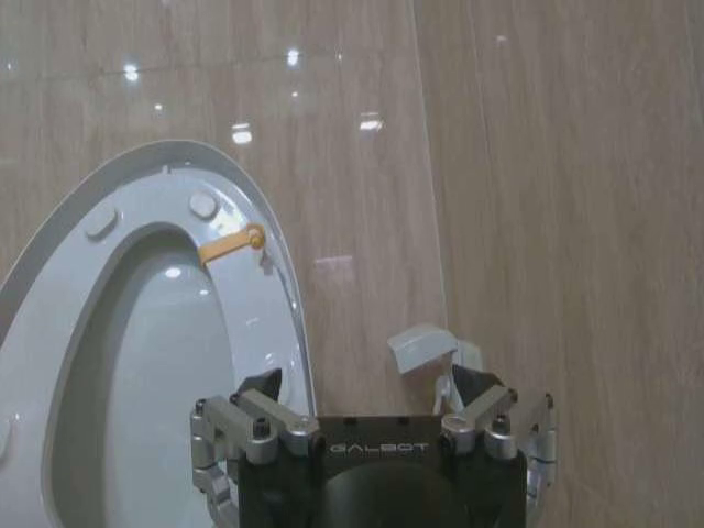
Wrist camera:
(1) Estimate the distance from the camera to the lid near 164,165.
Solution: 53.8 centimeters.
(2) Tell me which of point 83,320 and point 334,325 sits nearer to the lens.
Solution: Point 83,320.
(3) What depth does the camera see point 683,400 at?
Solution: 29.0 centimeters.
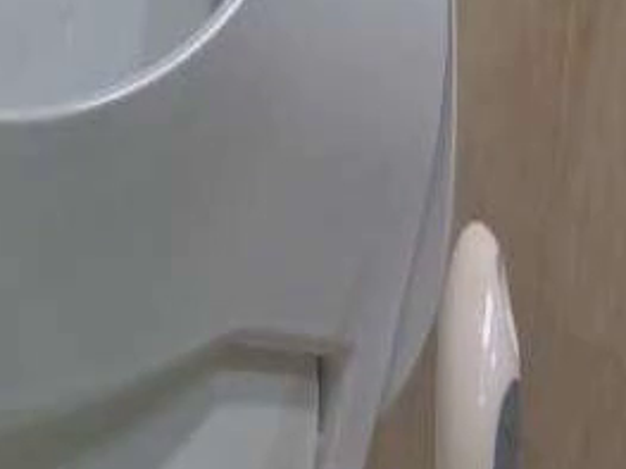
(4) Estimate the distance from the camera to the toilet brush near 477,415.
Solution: 19.2 centimeters.
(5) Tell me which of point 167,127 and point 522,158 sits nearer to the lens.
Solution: Point 167,127.
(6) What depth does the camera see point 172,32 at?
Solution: 31.1 centimeters.
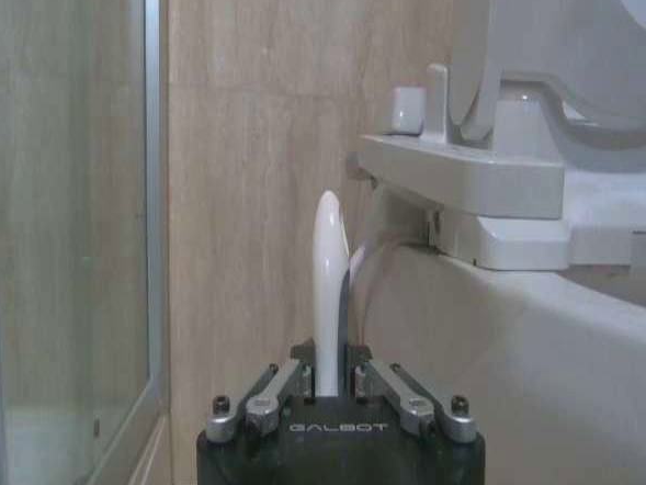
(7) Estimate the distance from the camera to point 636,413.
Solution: 19.7 centimeters.
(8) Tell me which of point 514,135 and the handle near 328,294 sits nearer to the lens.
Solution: The handle near 328,294.
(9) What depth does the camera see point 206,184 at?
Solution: 64.5 centimeters.
